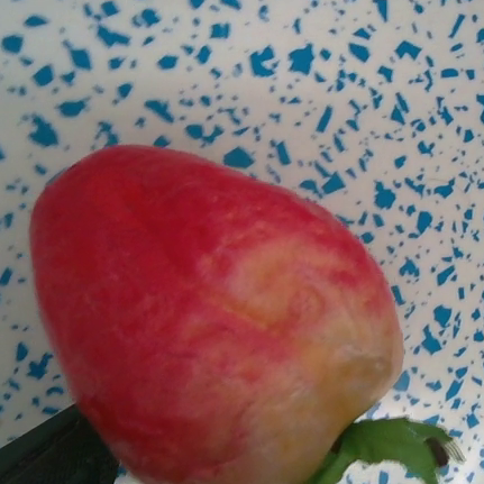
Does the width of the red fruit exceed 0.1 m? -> no
